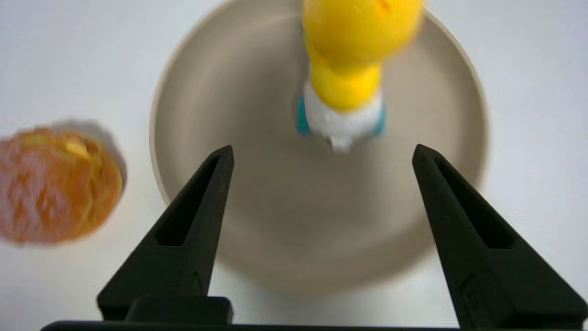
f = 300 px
The additional distance from the camera to pixel x=389, y=172, beyond the duck seen at x=349, y=78, is 7.0 centimetres.
The estimated depth of the plate seen at x=257, y=220 from the camera is 20.9 centimetres.
Between the duck seen at x=349, y=78 and the plate seen at x=257, y=220, the distance is 11.4 centimetres.
In terms of distance to the camera, between pixel x=426, y=303 and pixel x=256, y=95 the larger belongs to pixel x=256, y=95.
Measured in 3D, the distance from pixel x=389, y=172 to pixel x=397, y=204 is 2.4 centimetres.
In camera coordinates, pixel x=536, y=85 has a depth of 24.0 centimetres.
In camera coordinates, pixel x=73, y=285 has a depth of 20.5 centimetres.
